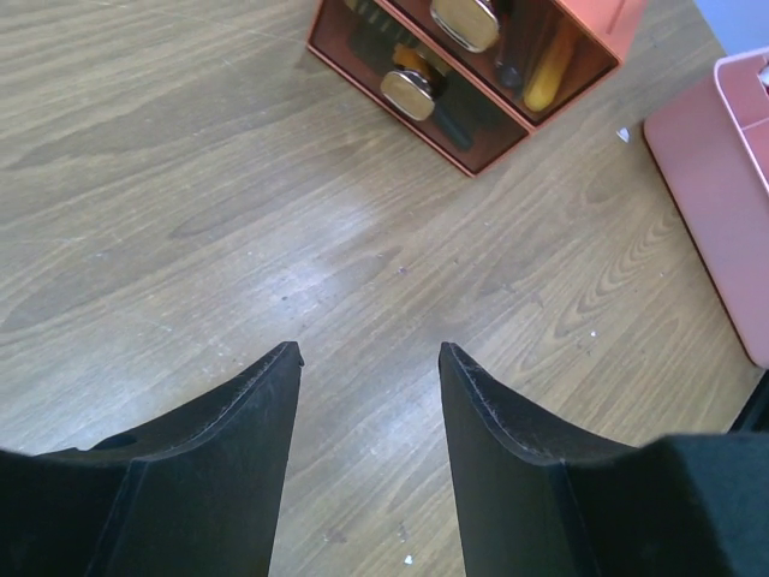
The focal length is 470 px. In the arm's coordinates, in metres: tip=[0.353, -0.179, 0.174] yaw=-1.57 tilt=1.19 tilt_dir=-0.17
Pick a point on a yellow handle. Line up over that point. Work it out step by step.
Yellow handle: pixel (543, 87)
Spot straight below the gripper: (280, 391)
Offset right in the image: about 0.129 m
Offset up in the image: about 0.178 m
Image right, in the arm's axes = (cos(yaw), sin(yaw)) = (cos(-1.57), sin(-1.57)) = (0.001, -1.000)
Image up, in the arm's axes = (-sin(yaw), cos(yaw)) = (1.000, 0.001)
Move = offset right * image right + offset up * image up = 0.129 * (0.001, -1.000) + 0.178 * (1.000, 0.001) = (0.178, -0.129) m
New position = tip + move = (0.353, -0.179) + (0.178, -0.129) = (0.531, -0.308) m
Length of the move = sqrt(0.178^2 + (-0.129)^2) = 0.220 m
Lined up before moving (within 0.02 m)? 0.220 >= 0.02, so no
